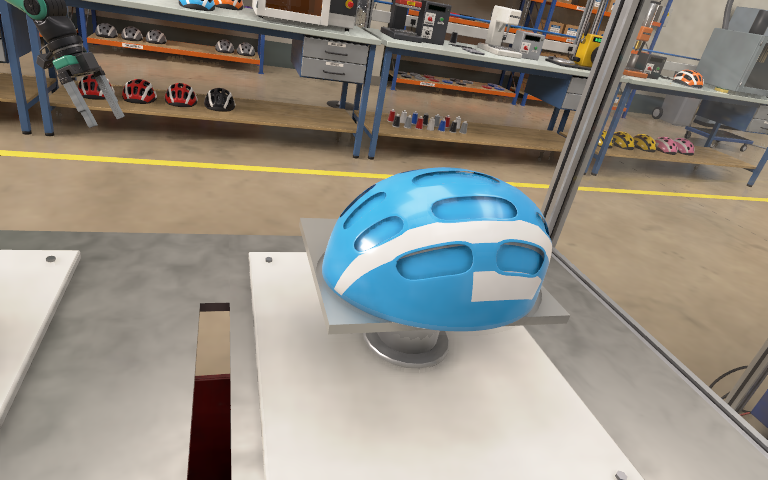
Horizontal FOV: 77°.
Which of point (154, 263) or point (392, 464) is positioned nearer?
point (392, 464)

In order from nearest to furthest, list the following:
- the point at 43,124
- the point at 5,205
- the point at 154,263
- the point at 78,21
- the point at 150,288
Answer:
the point at 150,288
the point at 154,263
the point at 5,205
the point at 43,124
the point at 78,21

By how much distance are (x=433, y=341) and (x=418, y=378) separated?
5.6cm

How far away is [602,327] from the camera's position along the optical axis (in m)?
0.802

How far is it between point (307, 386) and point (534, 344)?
1.118 ft

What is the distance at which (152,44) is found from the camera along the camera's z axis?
5.345m

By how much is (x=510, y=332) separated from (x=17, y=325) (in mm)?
637

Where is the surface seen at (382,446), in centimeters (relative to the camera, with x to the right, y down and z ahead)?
(-0.2, 21.6, 50.6)

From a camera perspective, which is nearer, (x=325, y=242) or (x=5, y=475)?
(x=5, y=475)

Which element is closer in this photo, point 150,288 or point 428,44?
point 150,288

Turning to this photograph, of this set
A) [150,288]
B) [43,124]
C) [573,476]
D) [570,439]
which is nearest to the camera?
[573,476]

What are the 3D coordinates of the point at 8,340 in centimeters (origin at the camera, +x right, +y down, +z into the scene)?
(-42.1, 11.3, 54.4)

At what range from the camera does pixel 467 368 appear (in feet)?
2.084

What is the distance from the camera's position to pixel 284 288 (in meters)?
0.720

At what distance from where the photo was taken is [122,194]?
2517 millimetres

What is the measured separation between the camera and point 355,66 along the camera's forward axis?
10.827ft

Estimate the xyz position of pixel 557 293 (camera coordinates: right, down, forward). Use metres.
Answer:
(0.313, 0.097, 0.875)

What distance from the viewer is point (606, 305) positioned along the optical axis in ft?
2.879

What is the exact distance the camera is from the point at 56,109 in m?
3.456

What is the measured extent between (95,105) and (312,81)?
3.105 meters

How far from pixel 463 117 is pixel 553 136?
1.261 metres

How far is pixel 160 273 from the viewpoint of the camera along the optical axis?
723mm

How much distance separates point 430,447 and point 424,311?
15.4 cm
